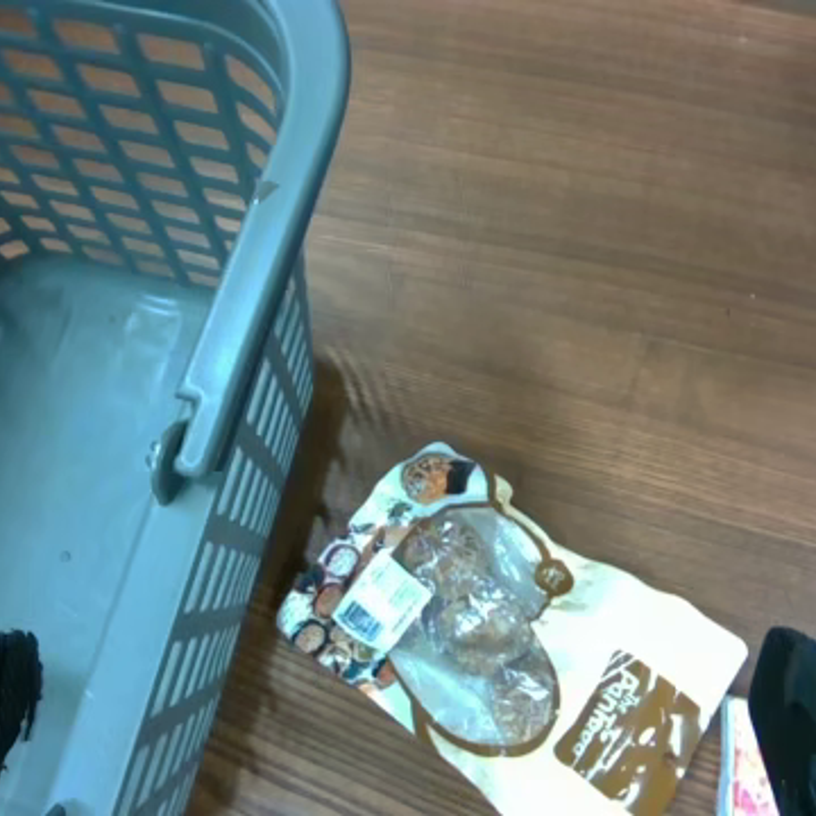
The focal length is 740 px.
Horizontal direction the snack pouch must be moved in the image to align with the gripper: left.
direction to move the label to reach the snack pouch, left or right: right
